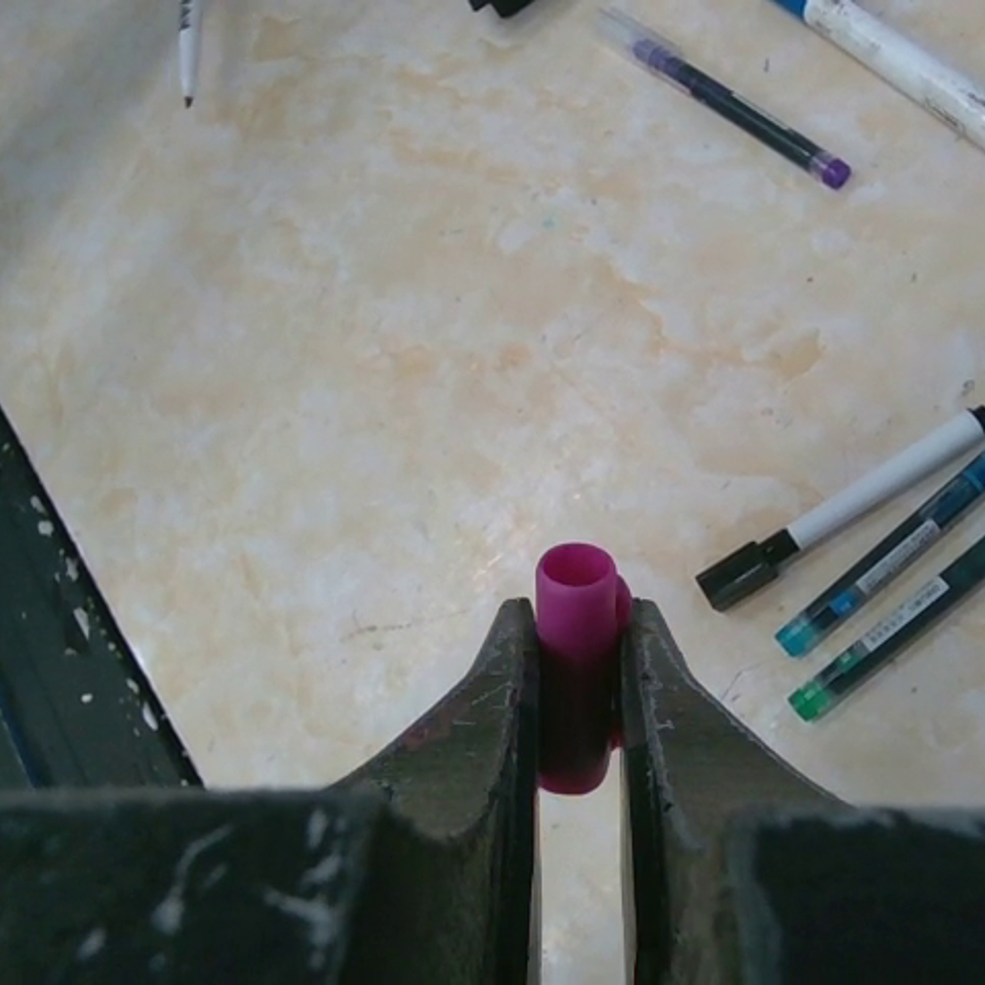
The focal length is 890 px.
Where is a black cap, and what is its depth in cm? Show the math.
Location: (743, 573)
Endpoints: (707, 595), (792, 541)
Apparent size = sqrt((792 - 707)^2 + (595 - 541)^2) = 101 px
Actual size ≈ 3.2 cm
Distance from the camera = focal length * actual size / apparent size = 890 * 3.2 / 101 = 28.2 cm
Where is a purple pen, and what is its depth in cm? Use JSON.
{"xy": [659, 56], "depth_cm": 35.9}
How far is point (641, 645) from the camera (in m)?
0.119
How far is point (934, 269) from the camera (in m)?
0.298
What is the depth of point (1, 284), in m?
0.502
